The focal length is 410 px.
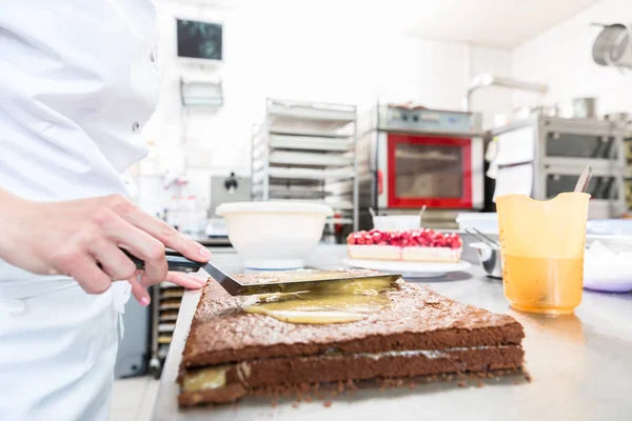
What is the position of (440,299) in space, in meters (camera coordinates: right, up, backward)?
(0.18, -0.13, -0.59)

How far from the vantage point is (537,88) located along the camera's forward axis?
4.11 metres

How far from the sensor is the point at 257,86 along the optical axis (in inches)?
157

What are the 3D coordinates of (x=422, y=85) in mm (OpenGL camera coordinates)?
(1170, 1366, -4461)

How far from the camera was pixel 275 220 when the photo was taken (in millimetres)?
1089

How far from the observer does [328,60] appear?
419 centimetres

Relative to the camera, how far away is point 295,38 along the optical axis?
4.09 meters

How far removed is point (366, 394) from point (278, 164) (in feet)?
9.26

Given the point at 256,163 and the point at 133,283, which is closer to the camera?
the point at 133,283

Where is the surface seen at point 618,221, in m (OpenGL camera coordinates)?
(1.41, -0.05, -1.90)

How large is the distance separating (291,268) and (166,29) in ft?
11.5

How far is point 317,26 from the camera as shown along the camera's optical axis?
4117mm

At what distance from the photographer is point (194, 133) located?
381 centimetres

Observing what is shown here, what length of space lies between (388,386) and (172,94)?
3873 mm

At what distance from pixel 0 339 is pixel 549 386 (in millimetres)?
802

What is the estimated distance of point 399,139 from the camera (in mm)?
3260

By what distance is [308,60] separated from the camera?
412 cm

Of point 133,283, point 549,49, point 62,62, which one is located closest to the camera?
point 133,283

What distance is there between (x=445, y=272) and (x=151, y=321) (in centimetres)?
200

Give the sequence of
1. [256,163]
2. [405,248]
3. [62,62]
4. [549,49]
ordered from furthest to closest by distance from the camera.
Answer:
[549,49], [256,163], [405,248], [62,62]

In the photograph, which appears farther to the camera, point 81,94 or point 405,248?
point 405,248

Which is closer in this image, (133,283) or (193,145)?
(133,283)

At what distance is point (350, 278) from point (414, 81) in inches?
166
